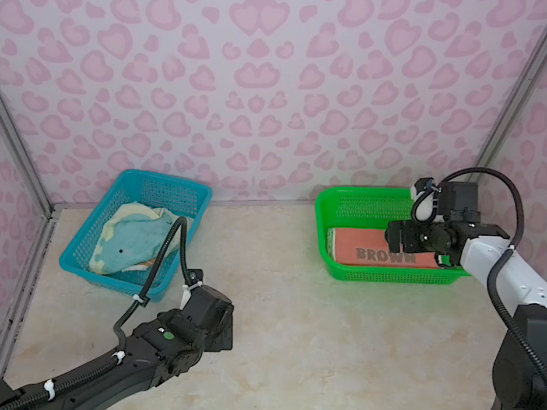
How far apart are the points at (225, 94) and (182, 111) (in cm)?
11.2
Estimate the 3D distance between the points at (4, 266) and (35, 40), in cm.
52.7
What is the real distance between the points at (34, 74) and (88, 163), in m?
0.260
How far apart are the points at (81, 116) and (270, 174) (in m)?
0.501
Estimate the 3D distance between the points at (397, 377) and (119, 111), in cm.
86.6
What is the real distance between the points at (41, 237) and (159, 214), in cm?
35.4
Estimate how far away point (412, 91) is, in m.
1.011
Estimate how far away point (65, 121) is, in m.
1.065
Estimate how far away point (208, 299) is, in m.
0.654
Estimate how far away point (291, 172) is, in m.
1.194
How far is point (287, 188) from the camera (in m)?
1.226
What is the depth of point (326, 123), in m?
1.080
